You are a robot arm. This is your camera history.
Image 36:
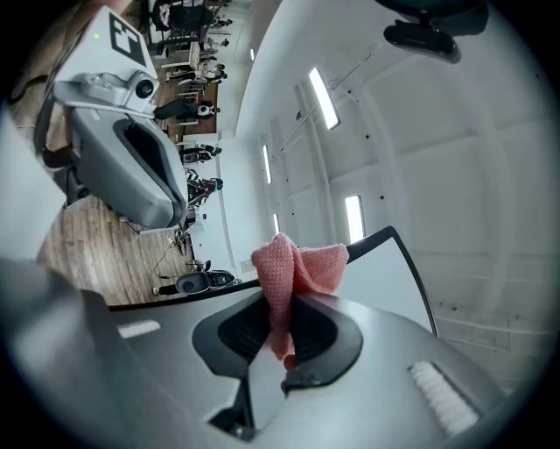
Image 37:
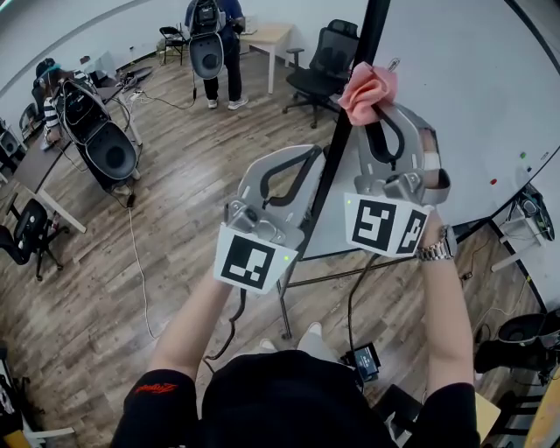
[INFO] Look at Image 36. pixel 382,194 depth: 1.70 m
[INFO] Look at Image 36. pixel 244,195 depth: 4.51 m
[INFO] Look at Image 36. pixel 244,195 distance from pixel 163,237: 2.88 m
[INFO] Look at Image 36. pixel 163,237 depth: 2.19 m
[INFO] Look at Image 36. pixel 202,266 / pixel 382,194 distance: 4.66 m
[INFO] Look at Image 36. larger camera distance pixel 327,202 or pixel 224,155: pixel 224,155
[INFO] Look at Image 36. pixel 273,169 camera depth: 4.14 m
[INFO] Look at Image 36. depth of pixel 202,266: 3.50 m
